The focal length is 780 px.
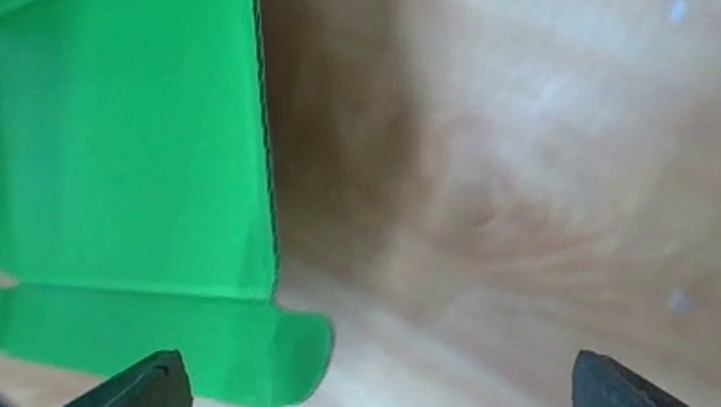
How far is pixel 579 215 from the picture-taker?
15.6 centimetres

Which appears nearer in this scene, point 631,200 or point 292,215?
point 631,200

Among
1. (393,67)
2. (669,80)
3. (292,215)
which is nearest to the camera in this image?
(669,80)

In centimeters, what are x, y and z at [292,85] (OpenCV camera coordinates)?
(-1.6, -2.8, 18.8)

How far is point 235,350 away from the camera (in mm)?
170

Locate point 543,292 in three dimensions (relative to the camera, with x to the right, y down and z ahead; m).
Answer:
(0.039, 0.019, 0.164)

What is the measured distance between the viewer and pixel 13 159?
0.756 ft

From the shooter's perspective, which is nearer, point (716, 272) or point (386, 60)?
point (716, 272)

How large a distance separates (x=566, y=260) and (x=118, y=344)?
0.115 metres

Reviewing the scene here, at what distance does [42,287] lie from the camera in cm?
22.7

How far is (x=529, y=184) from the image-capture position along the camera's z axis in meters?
0.161

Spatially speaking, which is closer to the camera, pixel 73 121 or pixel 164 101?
pixel 164 101

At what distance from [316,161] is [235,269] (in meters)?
0.033

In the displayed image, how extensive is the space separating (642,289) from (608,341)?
14 millimetres

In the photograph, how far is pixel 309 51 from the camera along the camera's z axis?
0.184m

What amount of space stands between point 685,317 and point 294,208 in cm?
9.6

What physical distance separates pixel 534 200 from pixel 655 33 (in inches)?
1.56

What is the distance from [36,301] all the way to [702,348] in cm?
18.0

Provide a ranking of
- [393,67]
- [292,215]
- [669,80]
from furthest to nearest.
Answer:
[292,215], [393,67], [669,80]

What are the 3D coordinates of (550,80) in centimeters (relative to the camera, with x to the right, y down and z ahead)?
(3.7, -2.4, 15.3)

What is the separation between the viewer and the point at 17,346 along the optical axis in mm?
227

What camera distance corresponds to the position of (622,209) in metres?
0.151

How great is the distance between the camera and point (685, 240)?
0.476 ft
